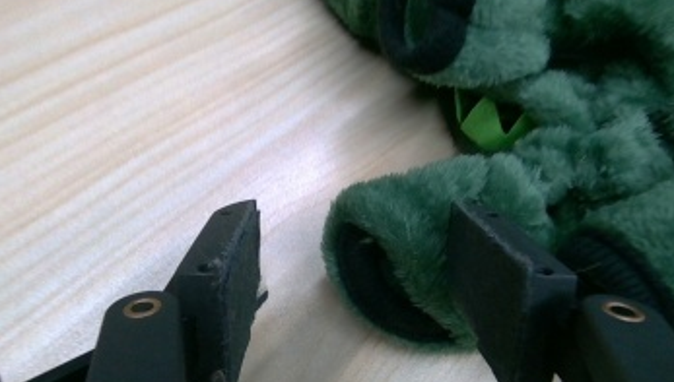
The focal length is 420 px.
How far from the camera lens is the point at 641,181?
11.8 centimetres

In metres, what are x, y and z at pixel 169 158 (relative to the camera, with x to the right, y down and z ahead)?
(-0.057, -0.011, 0.142)

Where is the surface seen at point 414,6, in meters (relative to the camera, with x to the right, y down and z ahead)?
(0.024, -0.057, 0.134)

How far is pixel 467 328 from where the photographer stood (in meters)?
0.12

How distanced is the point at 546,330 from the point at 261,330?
0.255 feet

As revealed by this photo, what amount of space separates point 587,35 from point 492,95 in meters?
0.03

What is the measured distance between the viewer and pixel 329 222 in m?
0.12

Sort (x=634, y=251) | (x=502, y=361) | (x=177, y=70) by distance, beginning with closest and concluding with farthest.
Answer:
(x=502, y=361) < (x=634, y=251) < (x=177, y=70)

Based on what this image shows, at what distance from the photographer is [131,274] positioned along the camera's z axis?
0.12 metres

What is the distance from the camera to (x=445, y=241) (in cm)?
10.2

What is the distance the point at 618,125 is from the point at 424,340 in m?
0.08

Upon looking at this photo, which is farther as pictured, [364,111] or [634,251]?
[364,111]

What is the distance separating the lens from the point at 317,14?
19.2 centimetres

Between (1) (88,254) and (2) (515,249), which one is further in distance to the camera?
(1) (88,254)

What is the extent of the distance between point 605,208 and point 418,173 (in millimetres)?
53

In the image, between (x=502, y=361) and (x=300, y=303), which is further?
(x=300, y=303)

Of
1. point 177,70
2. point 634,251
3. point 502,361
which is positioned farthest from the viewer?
point 177,70

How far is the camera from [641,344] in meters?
0.06

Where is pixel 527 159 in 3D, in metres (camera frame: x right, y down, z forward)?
(0.058, -0.009, 0.132)

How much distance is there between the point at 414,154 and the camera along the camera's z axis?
0.16 m

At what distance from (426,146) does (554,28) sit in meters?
0.06

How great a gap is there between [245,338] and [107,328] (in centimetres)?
3.0

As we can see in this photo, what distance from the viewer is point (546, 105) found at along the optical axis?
0.14 metres
